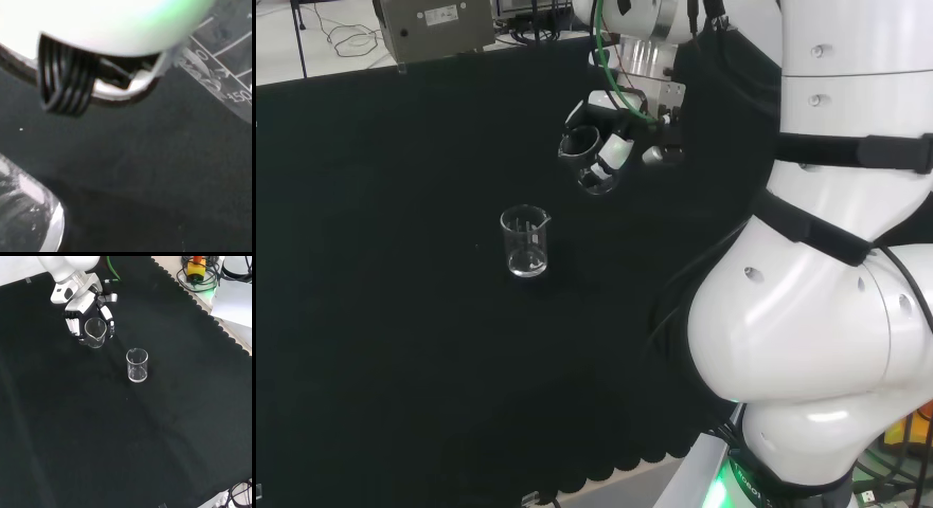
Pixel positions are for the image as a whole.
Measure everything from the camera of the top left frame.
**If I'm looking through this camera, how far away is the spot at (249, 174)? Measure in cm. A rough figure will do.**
20

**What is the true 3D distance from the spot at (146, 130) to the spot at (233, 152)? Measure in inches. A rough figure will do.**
2

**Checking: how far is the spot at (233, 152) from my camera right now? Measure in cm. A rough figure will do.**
21

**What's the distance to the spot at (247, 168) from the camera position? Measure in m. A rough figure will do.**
0.20

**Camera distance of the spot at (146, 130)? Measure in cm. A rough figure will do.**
25

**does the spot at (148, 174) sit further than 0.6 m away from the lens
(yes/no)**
no

